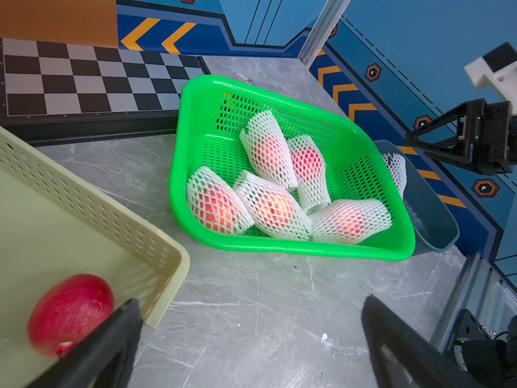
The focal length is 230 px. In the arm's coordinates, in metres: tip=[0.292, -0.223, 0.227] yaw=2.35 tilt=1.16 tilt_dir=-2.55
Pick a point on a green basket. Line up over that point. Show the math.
Green basket: at (221, 103)
Where the gripper would land: (177, 345)
Gap right in the picture ≈ -0.002 m
Gap up in the picture ≈ 0.315 m
Picture right, in the arm's axes = (cos(yaw), sin(yaw)) = (cos(2.35), sin(2.35)) = (-0.703, 0.711)
Picture up, in the arm's axes = (-sin(yaw), cos(yaw)) = (-0.711, -0.703)
Move = gap right × picture right + gap up × picture up = -0.002 × (-0.703, 0.711) + 0.315 × (-0.711, -0.703) = (-0.223, -0.223) m
Goal = tip + move = (0.292, -0.223) + (-0.223, -0.223) = (0.069, -0.446) m
Distance to move = √((-0.223)² + (-0.223)²) = 0.315 m
Lined up already (within 0.02 m)? 0.315 ≥ 0.02, so no
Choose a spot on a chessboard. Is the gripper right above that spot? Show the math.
Chessboard: at (67, 93)
Where the gripper would land: (177, 345)
Gap right in the picture ≈ -0.207 m
Gap up in the picture ≈ 0.262 m
Picture right, in the arm's axes = (cos(yaw), sin(yaw)) = (cos(2.35), sin(2.35)) = (-0.703, 0.711)
Picture up, in the arm's axes = (-sin(yaw), cos(yaw)) = (-0.711, -0.703)
Move = gap right × picture right + gap up × picture up = -0.207 × (-0.703, 0.711) + 0.262 × (-0.711, -0.703) = (-0.041, -0.331) m
Goal = tip + move = (0.292, -0.223) + (-0.041, -0.331) = (0.251, -0.554) m
Distance to move = √((-0.041)² + (-0.331)²) = 0.334 m
Lined up (within 0.02 m)? 0.334 ≥ 0.02, so no
